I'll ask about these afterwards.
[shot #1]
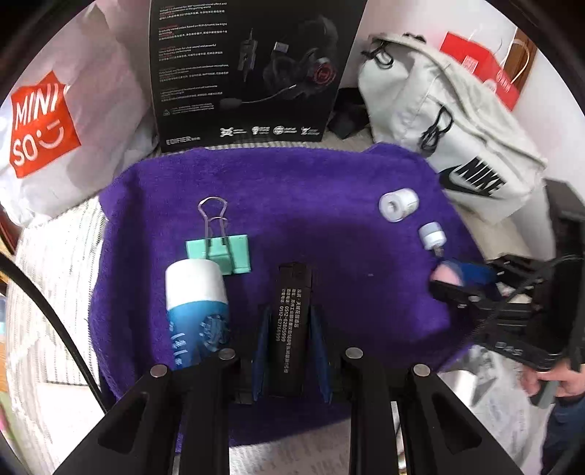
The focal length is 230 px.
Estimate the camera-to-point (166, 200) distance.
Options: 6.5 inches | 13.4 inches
6.5 inches
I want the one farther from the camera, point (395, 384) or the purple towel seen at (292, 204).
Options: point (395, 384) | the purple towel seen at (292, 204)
the purple towel seen at (292, 204)
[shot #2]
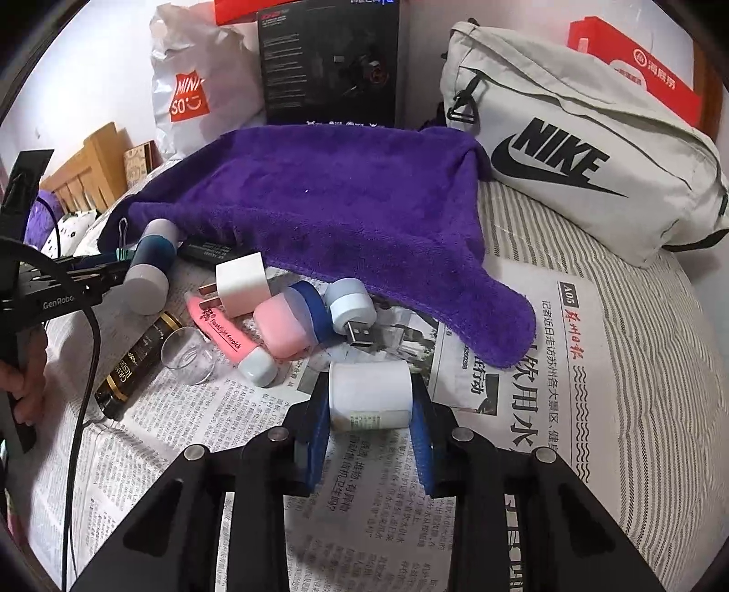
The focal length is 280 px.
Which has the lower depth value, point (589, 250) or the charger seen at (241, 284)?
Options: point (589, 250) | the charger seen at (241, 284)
the charger seen at (241, 284)
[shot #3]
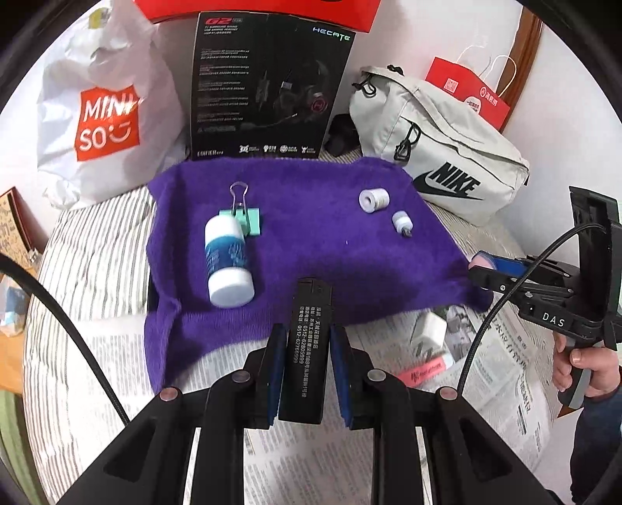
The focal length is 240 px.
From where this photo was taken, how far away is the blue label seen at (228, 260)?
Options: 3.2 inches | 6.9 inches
6.9 inches
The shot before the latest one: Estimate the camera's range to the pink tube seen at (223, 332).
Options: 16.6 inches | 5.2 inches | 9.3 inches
5.2 inches
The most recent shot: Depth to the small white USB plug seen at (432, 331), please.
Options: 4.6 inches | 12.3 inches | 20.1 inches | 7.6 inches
7.6 inches
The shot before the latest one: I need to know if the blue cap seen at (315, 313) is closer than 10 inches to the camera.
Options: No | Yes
Yes
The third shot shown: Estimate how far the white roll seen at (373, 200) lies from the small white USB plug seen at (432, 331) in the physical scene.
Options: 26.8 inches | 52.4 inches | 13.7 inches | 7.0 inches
7.0 inches
